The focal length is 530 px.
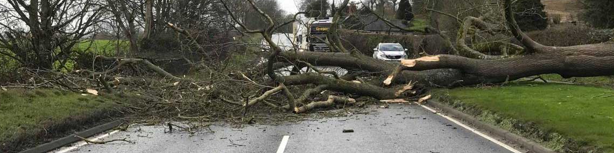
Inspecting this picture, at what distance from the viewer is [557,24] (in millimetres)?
29470

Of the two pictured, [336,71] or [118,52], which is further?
[118,52]

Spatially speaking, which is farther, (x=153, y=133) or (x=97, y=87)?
(x=97, y=87)

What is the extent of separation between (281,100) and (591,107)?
6558 millimetres

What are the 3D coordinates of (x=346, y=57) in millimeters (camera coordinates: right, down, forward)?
(1166, -551, 15368)

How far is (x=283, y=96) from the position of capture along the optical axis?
1277cm

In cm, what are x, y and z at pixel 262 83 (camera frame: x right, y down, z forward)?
(-115, 18, 1374)

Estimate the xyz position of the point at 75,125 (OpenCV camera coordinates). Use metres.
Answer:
(-3.94, 0.84, 8.93)

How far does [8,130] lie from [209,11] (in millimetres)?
19743

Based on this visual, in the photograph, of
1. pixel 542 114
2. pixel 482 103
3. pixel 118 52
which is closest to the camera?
pixel 542 114

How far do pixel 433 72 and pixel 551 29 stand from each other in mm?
10510

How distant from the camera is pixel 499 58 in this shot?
14.9 meters

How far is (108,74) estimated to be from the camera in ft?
47.3

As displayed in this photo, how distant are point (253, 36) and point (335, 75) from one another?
13.9 ft

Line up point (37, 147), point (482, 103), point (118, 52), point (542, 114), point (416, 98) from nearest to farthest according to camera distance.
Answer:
point (37, 147), point (542, 114), point (482, 103), point (416, 98), point (118, 52)

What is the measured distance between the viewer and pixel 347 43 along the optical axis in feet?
97.3

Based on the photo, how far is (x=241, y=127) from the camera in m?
9.86

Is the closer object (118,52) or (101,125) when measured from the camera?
(101,125)

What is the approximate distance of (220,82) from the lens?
1215cm

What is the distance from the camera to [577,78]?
1783 centimetres

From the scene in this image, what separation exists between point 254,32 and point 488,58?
679 centimetres

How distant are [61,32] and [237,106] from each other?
8.44 meters

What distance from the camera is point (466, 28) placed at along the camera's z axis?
16.7 metres
